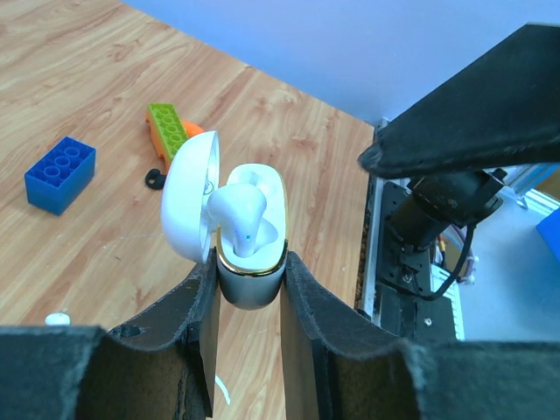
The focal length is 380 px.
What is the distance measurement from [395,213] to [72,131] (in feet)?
1.367

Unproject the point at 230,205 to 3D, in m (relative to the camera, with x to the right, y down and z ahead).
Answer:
(-0.014, -0.001, 0.108)

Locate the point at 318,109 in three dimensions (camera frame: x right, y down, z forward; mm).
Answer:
(67, -179, 682)

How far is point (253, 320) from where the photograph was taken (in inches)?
14.08

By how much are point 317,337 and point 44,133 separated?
44.3 cm

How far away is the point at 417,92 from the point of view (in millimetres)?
715

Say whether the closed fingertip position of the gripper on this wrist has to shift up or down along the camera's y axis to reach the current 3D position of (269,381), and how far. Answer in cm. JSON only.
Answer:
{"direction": "down", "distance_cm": 13.0}

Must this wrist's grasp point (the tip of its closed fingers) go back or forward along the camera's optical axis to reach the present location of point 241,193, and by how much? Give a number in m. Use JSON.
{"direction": "back", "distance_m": 0.040}

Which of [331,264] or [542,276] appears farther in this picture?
[542,276]

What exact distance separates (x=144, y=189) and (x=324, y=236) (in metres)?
0.220

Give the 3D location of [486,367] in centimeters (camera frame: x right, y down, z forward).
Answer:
(1.8, 1.4, 3.4)

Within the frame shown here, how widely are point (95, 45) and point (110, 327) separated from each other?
450mm

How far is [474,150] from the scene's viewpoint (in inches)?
3.97

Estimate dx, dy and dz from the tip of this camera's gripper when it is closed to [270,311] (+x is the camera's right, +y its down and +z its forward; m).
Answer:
(0.001, 0.081, 0.223)

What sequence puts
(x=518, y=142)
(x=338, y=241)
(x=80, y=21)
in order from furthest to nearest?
(x=80, y=21)
(x=338, y=241)
(x=518, y=142)

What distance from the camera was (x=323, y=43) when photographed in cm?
68.5

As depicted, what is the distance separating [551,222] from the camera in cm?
67.2

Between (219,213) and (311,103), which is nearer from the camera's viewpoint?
(219,213)

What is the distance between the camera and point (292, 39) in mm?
692

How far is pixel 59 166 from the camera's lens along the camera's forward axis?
33.4cm

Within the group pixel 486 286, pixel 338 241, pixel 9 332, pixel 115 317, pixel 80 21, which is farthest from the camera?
pixel 80 21

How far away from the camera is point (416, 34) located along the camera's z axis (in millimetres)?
647

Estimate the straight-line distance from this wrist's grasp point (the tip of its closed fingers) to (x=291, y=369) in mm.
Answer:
57

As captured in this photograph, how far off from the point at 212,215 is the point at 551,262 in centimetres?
70.8

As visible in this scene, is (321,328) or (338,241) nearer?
(321,328)

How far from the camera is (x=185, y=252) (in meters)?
0.106

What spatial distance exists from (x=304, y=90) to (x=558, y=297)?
1.783ft
